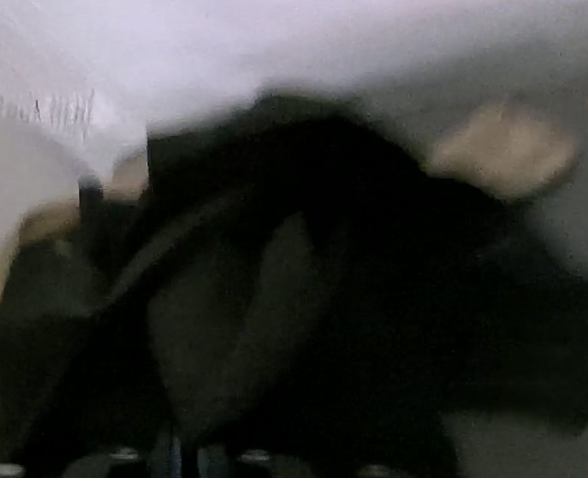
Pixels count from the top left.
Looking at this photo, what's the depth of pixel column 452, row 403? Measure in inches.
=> approximately 10.2 in
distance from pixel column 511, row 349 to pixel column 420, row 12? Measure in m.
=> approximately 0.251 m
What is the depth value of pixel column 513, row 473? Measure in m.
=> approximately 0.223 m
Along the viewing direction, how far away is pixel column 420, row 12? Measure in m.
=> approximately 0.377 m
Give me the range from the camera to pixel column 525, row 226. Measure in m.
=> approximately 0.293 m
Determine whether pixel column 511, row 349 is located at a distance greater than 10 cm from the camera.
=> yep
